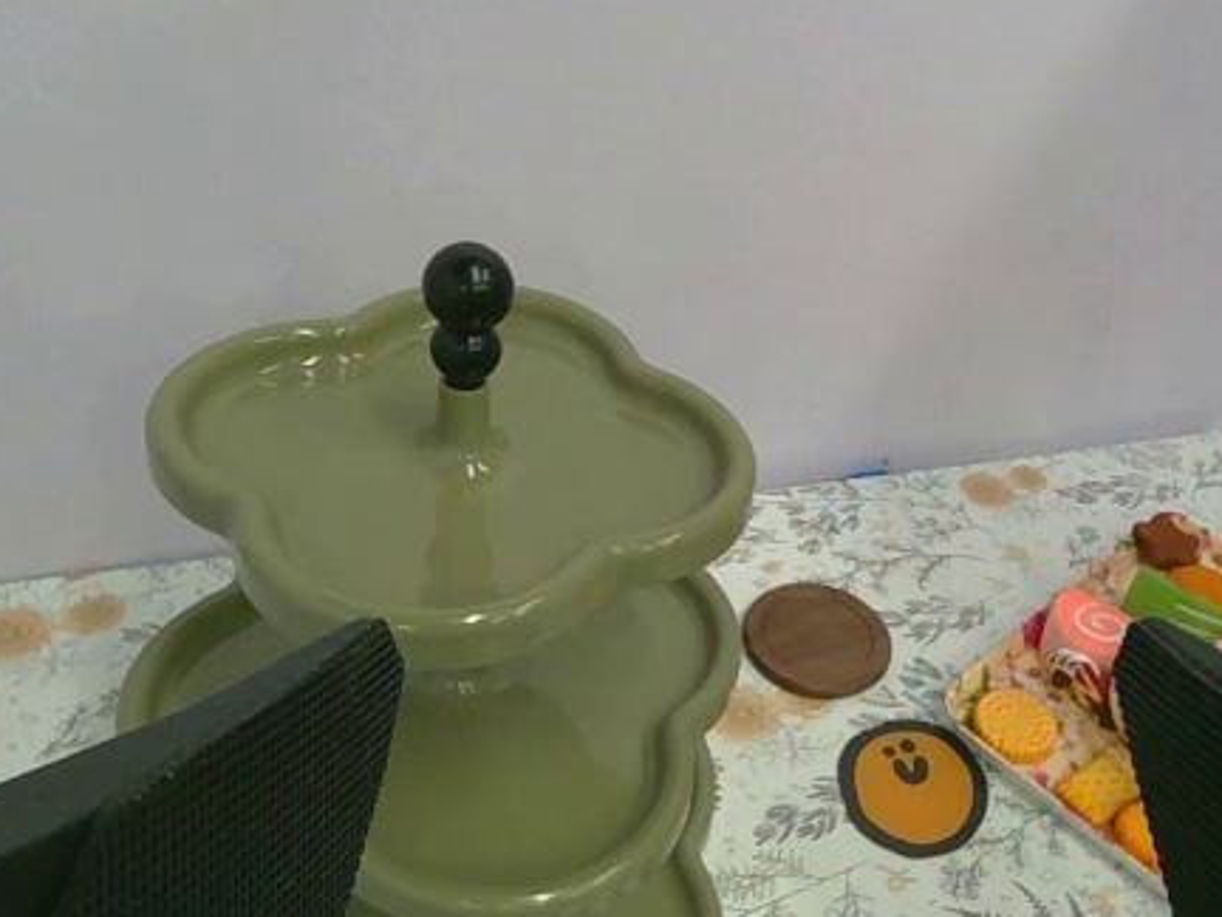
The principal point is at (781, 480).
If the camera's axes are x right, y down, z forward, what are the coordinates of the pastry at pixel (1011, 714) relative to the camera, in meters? [0.131, 0.133, 0.693]
